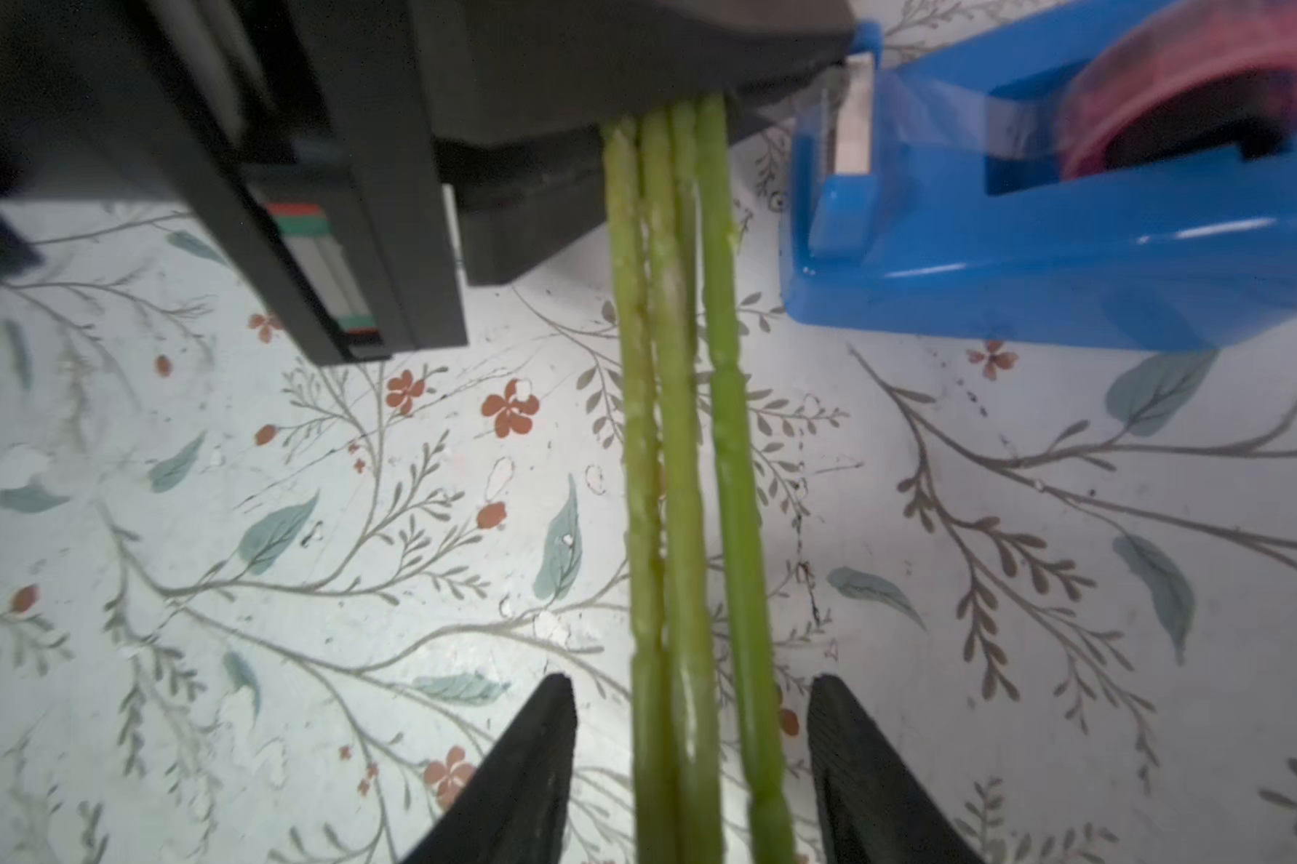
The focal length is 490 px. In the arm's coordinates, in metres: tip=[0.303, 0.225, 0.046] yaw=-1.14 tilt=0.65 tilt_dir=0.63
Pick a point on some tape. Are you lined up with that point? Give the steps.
Tape: pixel (1209, 82)
Where the gripper would land if lowered vertically: (695, 705)
Offset right in the image ≈ 0.086 m
Offset up in the image ≈ 0.097 m
Image right, in the arm's axes = (cos(yaw), sin(yaw)) = (cos(-1.14), sin(-1.14)) = (0.418, -0.909)
Image up, in the arm's axes = (-sin(yaw), cos(yaw)) = (0.909, 0.418)
Move = offset right × image right + offset up × image up = 0.086 × (0.418, -0.909) + 0.097 × (0.909, 0.418) = (0.124, -0.038) m
New position = tip + move = (0.303, 0.225) + (0.124, -0.038) = (0.427, 0.187) m
Length of the move = √(0.124² + (-0.038)²) = 0.130 m
Lined up (within 0.02 m)? 0.130 ≥ 0.02, so no
